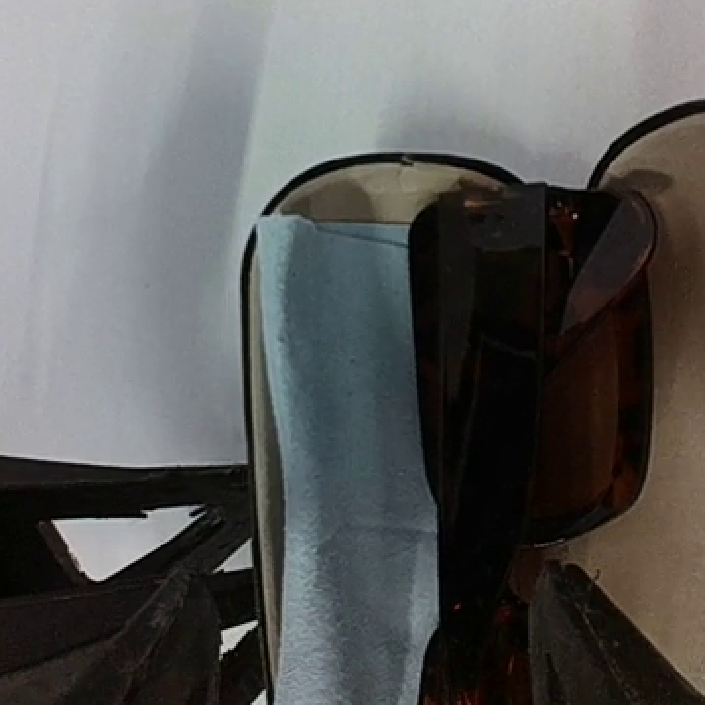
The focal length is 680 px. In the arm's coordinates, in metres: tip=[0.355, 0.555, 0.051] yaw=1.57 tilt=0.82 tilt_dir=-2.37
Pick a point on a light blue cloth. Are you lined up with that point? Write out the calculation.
Light blue cloth: at (361, 522)
Spot straight below the gripper: (432, 571)
Error right in the picture ≈ -0.009 m
Error up in the picture ≈ 0.010 m
Picture right, in the arm's axes = (cos(yaw), sin(yaw)) = (cos(1.57), sin(1.57)) = (0.001, 1.000)
Picture up, in the arm's axes = (-sin(yaw), cos(yaw)) = (-1.000, 0.001)
Move = error right × picture right + error up × picture up = -0.009 × (0.001, 1.000) + 0.010 × (-1.000, 0.001) = (-0.010, -0.009) m
New position = tip + move = (0.355, 0.555) + (-0.010, -0.009) = (0.345, 0.546) m
Distance to move = √((-0.010)² + (-0.009)²) = 0.013 m
Lined up (within 0.02 m)? 0.013 < 0.02, so yes
